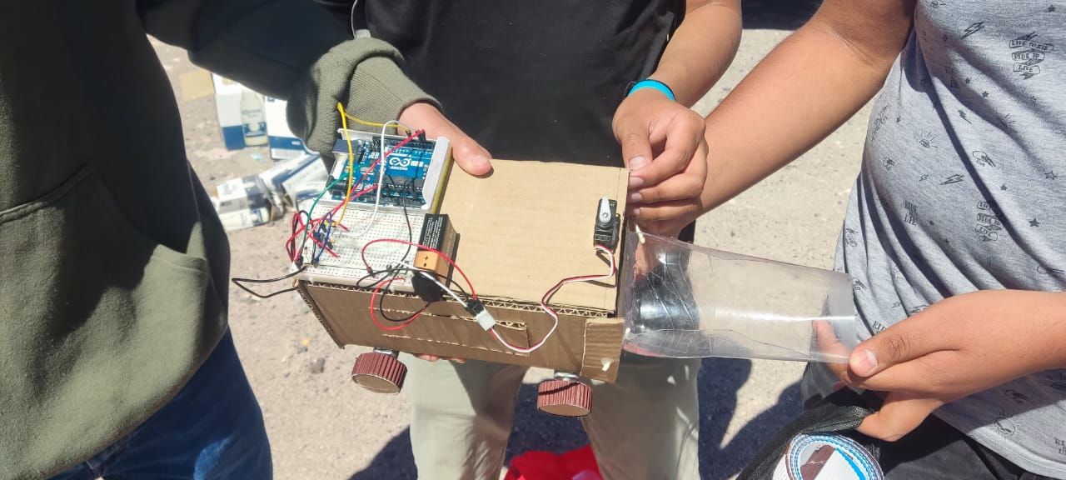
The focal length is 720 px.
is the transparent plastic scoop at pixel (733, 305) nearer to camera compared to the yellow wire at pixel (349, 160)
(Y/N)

N

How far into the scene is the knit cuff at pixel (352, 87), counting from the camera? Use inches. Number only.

22.3

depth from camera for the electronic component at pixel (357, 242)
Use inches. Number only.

18.7

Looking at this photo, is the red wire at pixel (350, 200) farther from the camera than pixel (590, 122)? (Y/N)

N

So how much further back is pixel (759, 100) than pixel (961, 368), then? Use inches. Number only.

5.0

